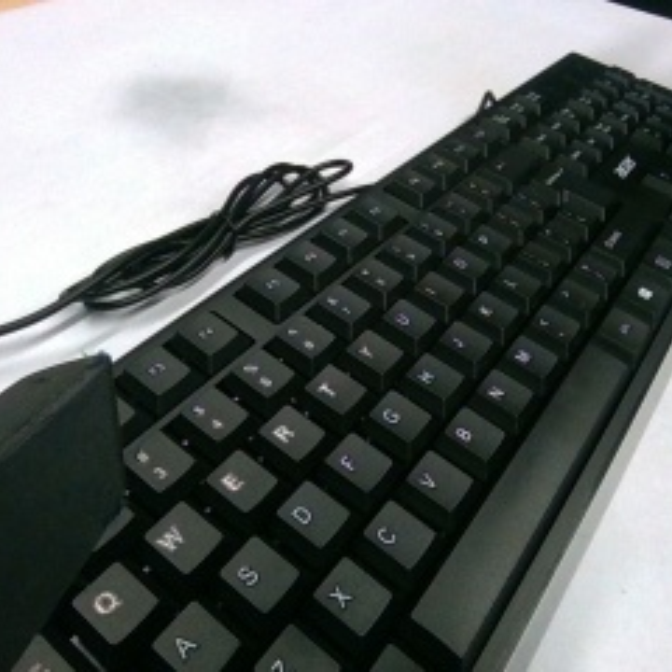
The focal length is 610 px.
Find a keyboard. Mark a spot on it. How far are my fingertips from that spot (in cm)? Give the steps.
Where the fingertips would meet: pixel (413, 376), depth ≈ 11.4 cm
Keyboard: pixel (379, 407), depth ≈ 17.2 cm
Forward = object depth − fingertip depth = 17.2 − 11.4 = 5.8 cm
Right of the fingertips ≈ -0.4 cm
Down from the fingertips ≈ 1.3 cm
Distance = √(forward² + right² + down²) = √(5.8² + (-0.4)² + 1.3²) = 6.0 cm
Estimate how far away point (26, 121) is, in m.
0.290
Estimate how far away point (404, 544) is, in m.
0.147
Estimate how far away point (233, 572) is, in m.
0.137
